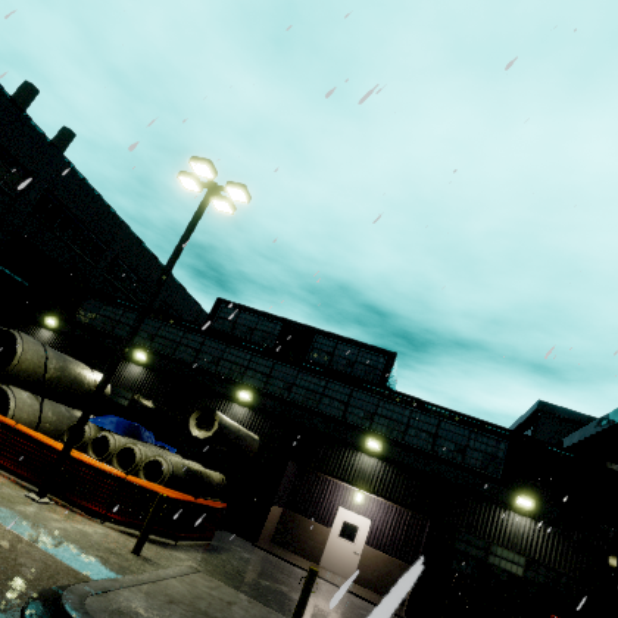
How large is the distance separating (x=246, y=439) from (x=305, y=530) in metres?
5.47

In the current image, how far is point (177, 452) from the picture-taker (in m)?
21.1

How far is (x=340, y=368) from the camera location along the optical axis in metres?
24.6

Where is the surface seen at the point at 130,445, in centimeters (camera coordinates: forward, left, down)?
(1557, 594, 453)

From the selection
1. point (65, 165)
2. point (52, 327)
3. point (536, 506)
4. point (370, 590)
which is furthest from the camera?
point (65, 165)

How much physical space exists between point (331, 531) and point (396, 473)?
419cm

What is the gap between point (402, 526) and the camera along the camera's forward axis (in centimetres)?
2008

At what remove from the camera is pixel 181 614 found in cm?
789

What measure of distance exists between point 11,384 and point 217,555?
9258 mm

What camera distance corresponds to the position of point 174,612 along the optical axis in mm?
7817

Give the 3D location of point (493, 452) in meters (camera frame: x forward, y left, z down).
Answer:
(18.94, -7.35, 5.76)

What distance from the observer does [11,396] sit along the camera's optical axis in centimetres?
1544

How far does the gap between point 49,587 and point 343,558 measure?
15.2 m

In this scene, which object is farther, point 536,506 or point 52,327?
point 52,327

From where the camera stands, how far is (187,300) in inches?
1862

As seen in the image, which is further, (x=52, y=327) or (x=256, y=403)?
(x=52, y=327)

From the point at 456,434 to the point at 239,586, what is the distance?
1108 cm

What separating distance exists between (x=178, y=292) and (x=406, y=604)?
34.7 metres

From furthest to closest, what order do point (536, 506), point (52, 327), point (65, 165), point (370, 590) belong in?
point (65, 165)
point (52, 327)
point (370, 590)
point (536, 506)

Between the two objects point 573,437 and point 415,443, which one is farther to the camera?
point 573,437

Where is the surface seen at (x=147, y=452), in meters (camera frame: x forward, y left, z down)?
(15.87, 5.45, 4.86)

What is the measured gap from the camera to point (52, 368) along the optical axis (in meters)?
17.5

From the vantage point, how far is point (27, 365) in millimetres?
16418
